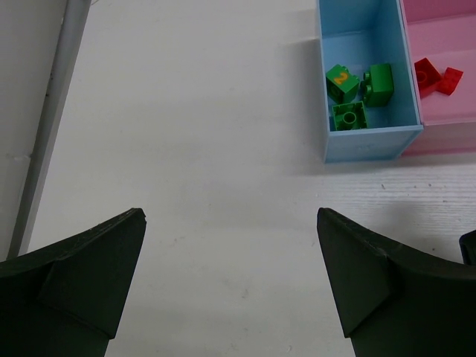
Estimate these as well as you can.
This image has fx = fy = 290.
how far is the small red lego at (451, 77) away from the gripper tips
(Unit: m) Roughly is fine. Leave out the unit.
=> 0.30
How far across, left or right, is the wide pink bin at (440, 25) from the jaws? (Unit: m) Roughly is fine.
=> 0.23 to the right
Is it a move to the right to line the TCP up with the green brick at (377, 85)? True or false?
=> True
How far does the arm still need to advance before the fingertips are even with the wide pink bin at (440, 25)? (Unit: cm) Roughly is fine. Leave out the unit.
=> 26
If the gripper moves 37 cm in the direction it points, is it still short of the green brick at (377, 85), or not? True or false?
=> False
